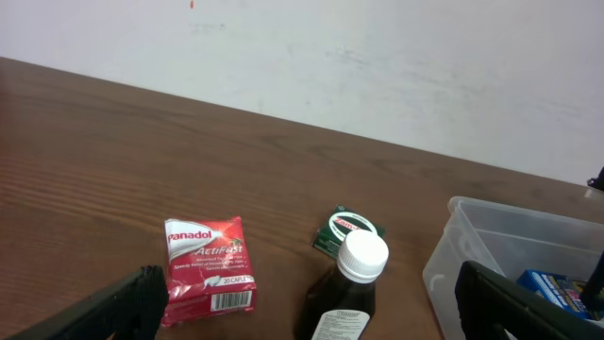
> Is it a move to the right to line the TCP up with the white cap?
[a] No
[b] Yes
[b]
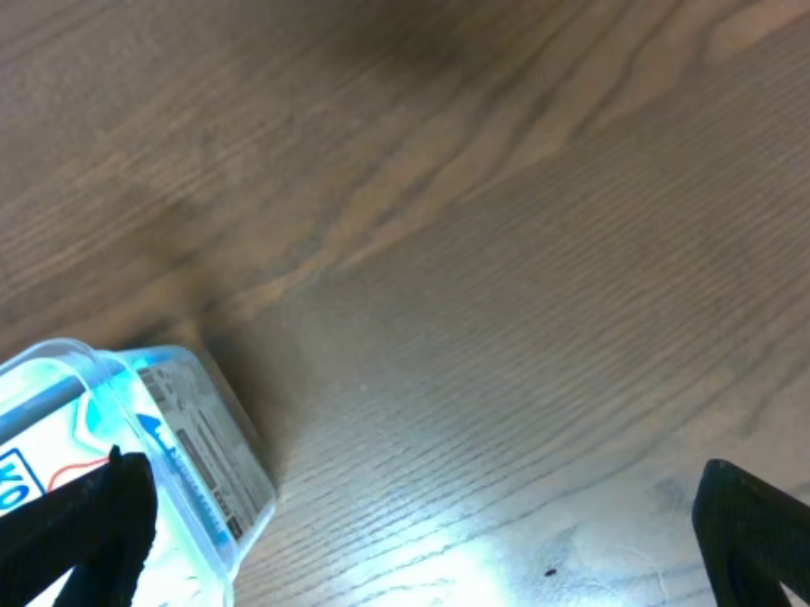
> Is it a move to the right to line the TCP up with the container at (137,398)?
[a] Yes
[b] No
[b]
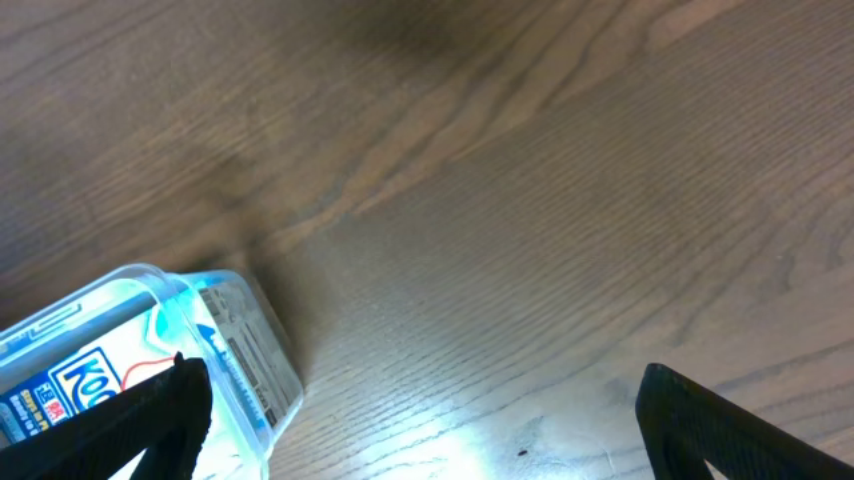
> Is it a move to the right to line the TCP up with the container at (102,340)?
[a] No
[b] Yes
[a]
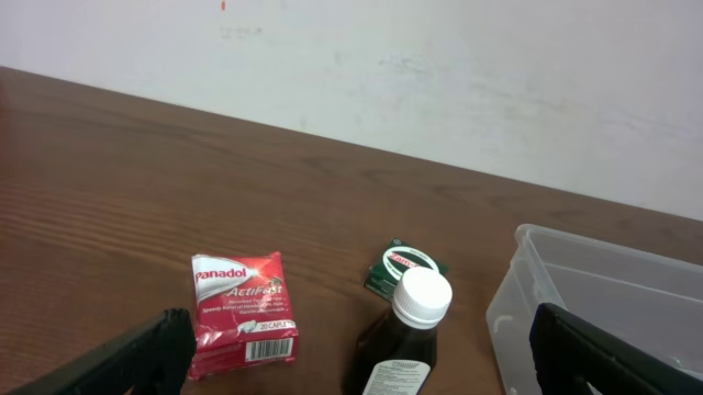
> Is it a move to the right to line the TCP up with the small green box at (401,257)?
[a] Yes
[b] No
[a]
